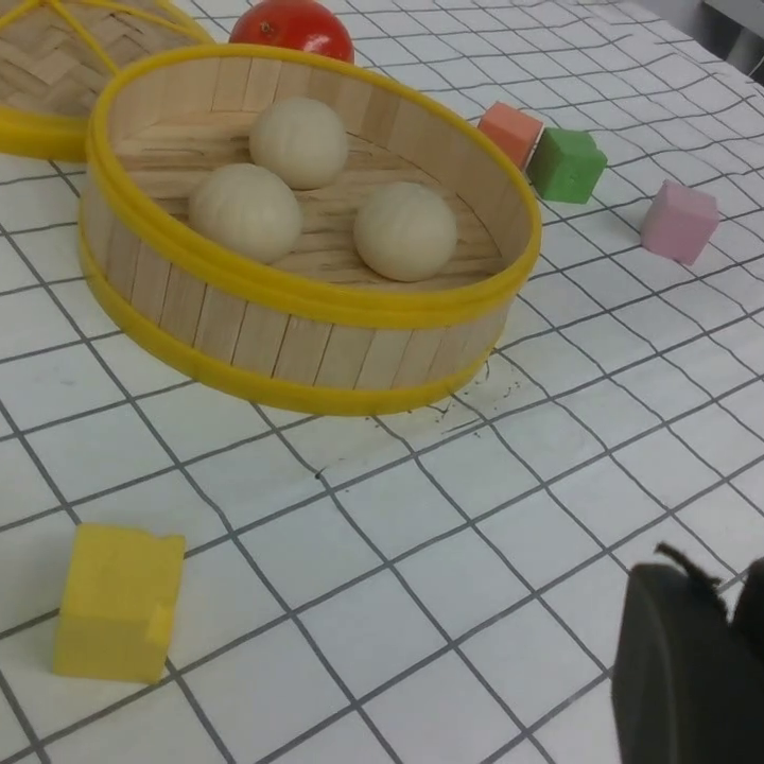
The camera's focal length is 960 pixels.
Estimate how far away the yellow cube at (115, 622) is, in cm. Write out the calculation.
Physical size ≈ 4.8 cm
Edge pixels: (106, 679), (131, 528)
Size in pixels = √((131 − 106)² + (679 − 528)²) = 153 px
Distance from the camera = focal length × physical size / size in pixels = 960 × 4.8 / 153 = 30.1 cm
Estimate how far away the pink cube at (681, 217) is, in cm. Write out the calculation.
Physical size ≈ 4.6 cm
Edge pixels: (665, 256), (694, 189)
Size in pixels = √((694 − 665)² + (256 − 189)²) = 73 px
Distance from the camera = focal length × physical size / size in pixels = 960 × 4.6 / 73 = 60.5 cm
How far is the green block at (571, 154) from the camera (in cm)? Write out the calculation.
Physical size ≈ 5.0 cm
Edge pixels: (549, 199), (583, 131)
Size in pixels = √((583 − 549)² + (199 − 131)²) = 76 px
Distance from the camera = focal length × physical size / size in pixels = 960 × 5.0 / 76 = 63.2 cm
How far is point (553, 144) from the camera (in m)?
0.619
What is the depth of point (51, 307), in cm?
42.9
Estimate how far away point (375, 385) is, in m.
0.420
